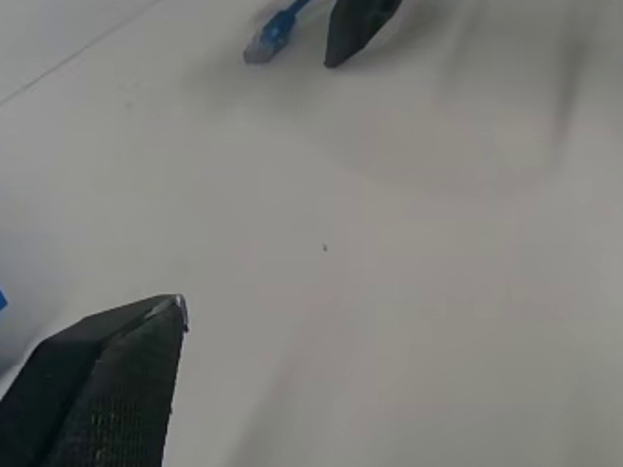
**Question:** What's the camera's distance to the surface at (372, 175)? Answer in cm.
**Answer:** 27.7 cm, roughly.

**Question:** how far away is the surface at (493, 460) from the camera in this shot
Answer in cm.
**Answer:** 17.4 cm, roughly.

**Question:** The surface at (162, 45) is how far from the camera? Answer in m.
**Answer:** Depth: 0.399 m.

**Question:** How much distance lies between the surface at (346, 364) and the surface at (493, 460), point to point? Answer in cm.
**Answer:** I'd say 5.0 cm.

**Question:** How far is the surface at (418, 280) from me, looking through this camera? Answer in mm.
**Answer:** 230 mm.

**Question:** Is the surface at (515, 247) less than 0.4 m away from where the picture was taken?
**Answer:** Yes.

